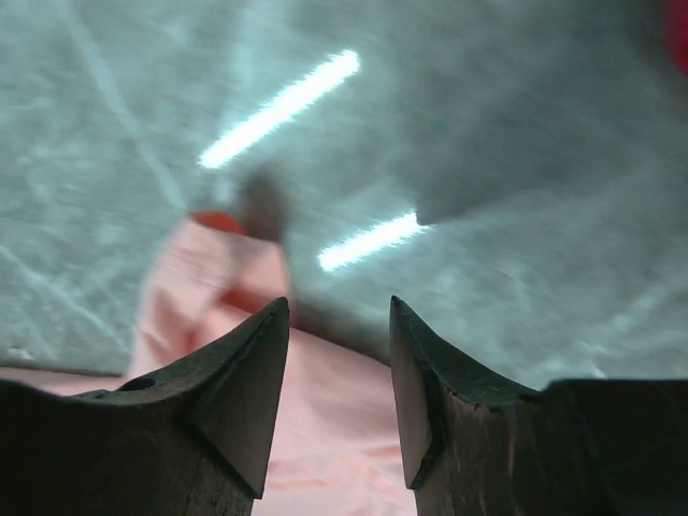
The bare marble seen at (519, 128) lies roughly 89 mm from the fingertips.
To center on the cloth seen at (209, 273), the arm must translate left.
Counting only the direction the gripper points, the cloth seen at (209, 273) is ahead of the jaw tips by 39 mm.
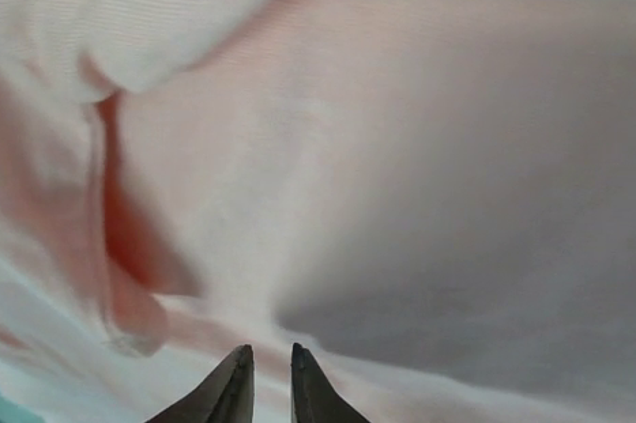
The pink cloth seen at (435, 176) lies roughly 72 mm from the fingertips.
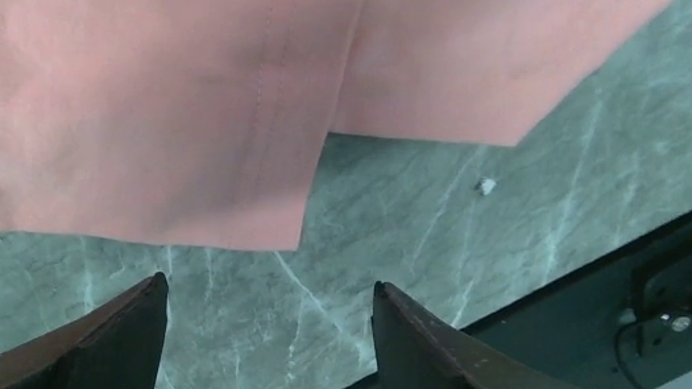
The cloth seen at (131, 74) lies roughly 78 mm from the fingertips.
